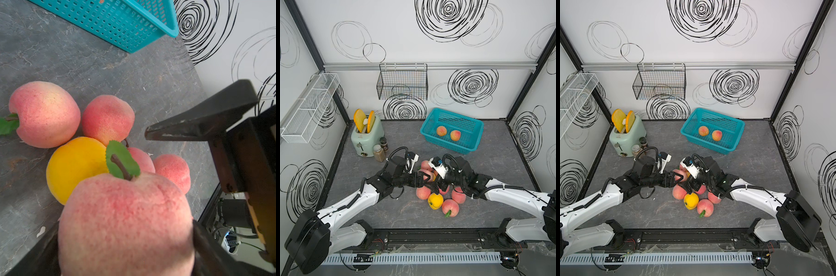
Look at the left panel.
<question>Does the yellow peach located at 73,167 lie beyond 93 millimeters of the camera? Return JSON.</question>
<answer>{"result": true}</answer>
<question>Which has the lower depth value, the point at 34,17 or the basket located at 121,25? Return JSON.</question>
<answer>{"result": "point at 34,17"}</answer>
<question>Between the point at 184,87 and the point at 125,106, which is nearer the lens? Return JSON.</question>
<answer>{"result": "point at 125,106"}</answer>
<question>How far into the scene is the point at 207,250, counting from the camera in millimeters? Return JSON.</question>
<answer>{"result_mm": 73}</answer>
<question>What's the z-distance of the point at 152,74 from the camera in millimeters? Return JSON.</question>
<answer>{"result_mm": 416}</answer>
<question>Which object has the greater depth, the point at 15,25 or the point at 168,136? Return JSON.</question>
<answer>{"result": "point at 15,25"}</answer>
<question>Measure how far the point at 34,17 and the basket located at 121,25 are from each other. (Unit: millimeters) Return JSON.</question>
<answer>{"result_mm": 144}</answer>
